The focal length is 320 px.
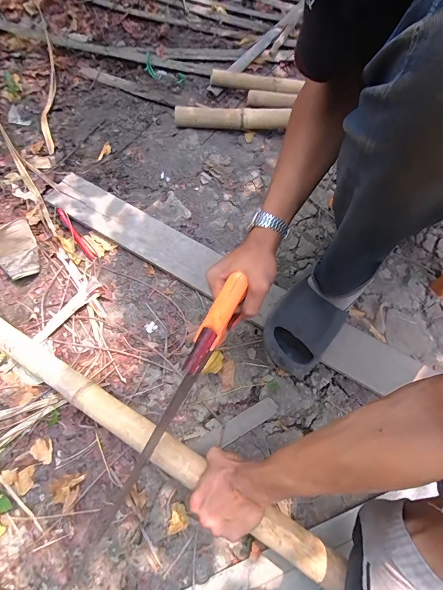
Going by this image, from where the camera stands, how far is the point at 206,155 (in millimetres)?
787

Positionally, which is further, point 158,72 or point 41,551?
point 158,72

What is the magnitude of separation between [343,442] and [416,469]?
67 millimetres

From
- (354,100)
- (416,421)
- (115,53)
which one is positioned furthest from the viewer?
(115,53)

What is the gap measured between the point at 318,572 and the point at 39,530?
427mm

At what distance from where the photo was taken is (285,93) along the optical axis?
815 millimetres

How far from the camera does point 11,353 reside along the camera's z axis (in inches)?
22.23

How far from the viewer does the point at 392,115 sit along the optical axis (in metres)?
0.19

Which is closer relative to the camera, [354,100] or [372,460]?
[372,460]

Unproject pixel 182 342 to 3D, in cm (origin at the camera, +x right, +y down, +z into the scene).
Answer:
(-7.7, 9.3, 62.3)

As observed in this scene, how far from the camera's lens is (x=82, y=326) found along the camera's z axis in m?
0.64

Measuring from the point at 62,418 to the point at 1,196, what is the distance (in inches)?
21.11

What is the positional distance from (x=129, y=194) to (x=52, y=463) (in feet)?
1.89

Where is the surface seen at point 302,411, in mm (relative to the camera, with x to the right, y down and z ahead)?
(152, 219, 591)

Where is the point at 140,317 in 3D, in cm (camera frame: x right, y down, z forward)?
(-16.7, 4.5, 64.9)

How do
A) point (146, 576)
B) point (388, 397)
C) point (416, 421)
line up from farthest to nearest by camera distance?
point (146, 576) → point (388, 397) → point (416, 421)

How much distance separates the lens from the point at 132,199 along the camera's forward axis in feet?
2.43

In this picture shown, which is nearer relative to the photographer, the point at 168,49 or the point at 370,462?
the point at 370,462

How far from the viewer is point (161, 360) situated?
0.61 m

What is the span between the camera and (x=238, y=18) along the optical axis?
3.258 feet

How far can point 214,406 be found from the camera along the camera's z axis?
0.59 metres

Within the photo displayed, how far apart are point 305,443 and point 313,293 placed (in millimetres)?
291

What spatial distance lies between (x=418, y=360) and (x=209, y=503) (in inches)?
18.55
